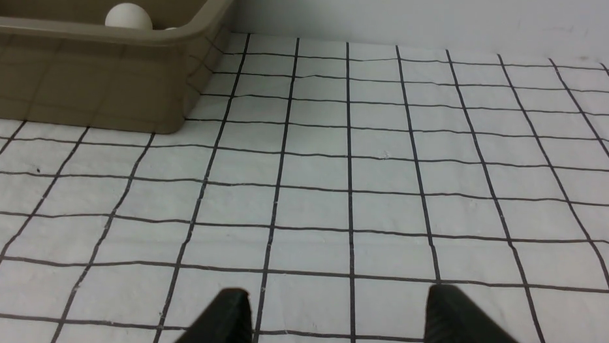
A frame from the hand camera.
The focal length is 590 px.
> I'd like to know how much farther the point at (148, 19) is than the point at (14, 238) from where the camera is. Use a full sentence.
The depth of the point at (148, 19) exceeds that of the point at (14, 238) by 0.193 m.
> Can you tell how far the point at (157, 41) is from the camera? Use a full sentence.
In this image, the depth of the point at (157, 41) is roughly 0.365 m.
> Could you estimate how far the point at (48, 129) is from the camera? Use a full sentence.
The distance between the camera and the point at (48, 129) comes out to 0.446 m.
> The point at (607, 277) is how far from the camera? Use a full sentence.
From where the picture was taken, the point at (607, 277) is about 0.336 m away.
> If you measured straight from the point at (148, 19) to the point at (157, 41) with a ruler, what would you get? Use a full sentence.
From the point at (148, 19) to the point at (157, 41) it is 0.194 m.
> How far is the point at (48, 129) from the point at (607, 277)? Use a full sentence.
The vector from the point at (48, 129) to the point at (607, 277) has a length of 0.390 m.
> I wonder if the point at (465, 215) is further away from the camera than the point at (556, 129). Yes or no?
no
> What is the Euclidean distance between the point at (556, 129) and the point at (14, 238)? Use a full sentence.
The 3D distance between the point at (556, 129) and the point at (14, 238) comes to 0.391 m.
